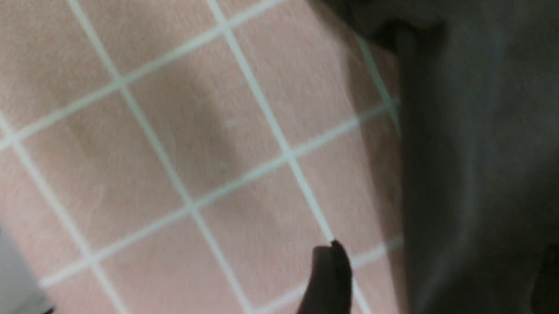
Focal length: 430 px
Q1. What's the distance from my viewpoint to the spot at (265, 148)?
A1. The spot at (265, 148) sits about 16.2 cm away.

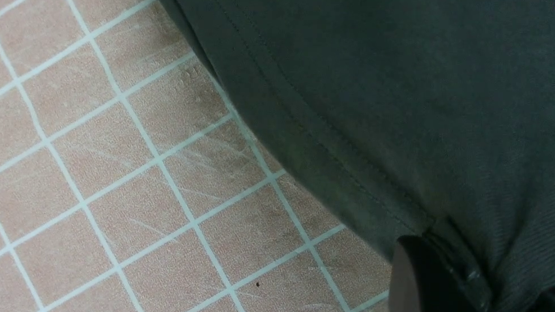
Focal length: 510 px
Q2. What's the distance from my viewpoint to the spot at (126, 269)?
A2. The spot at (126, 269) sits about 27.3 cm away.

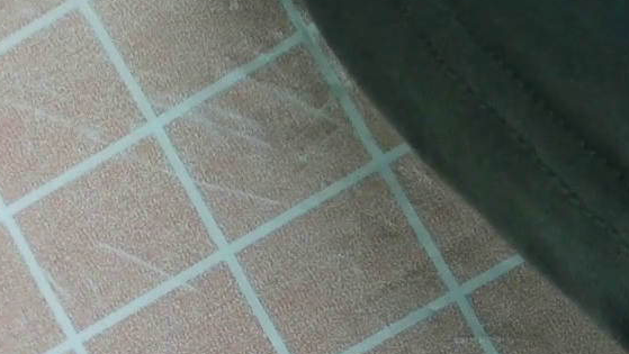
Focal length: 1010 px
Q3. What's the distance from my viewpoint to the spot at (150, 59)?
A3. The spot at (150, 59) sits about 27.5 cm away.

